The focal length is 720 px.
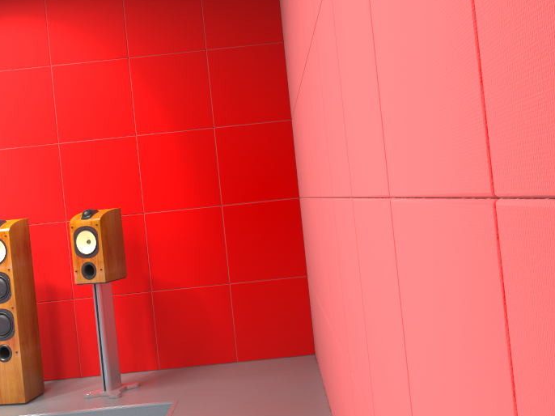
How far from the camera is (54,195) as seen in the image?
4555 mm

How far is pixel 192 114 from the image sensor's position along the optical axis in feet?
14.9

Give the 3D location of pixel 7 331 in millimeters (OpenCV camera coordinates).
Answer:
(-1519, 694, 4031)

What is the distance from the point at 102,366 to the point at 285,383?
1.05 m

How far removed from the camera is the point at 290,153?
4.56 m

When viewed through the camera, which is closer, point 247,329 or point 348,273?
point 348,273

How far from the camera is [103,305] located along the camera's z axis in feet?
13.4

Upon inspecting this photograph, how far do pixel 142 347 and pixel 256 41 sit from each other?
2078 millimetres

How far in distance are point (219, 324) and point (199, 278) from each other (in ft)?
1.06

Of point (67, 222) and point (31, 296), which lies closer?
point (31, 296)

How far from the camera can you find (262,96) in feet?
15.0

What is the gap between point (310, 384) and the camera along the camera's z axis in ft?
12.8

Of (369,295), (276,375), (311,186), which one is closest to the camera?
(369,295)

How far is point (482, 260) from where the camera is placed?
62 cm

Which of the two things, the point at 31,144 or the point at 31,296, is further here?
the point at 31,144

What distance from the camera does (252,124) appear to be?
4560 millimetres

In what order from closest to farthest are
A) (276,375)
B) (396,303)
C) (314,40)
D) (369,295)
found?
(396,303) → (369,295) → (314,40) → (276,375)

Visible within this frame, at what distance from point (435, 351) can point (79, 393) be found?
12.1ft

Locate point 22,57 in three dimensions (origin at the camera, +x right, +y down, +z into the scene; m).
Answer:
(-1.63, -0.96, 4.54)

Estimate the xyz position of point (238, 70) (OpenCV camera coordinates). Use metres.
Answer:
(-0.25, -0.88, 4.55)

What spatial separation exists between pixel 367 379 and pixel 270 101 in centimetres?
312

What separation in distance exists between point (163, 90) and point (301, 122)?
4.82 feet

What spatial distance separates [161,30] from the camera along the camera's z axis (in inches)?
179
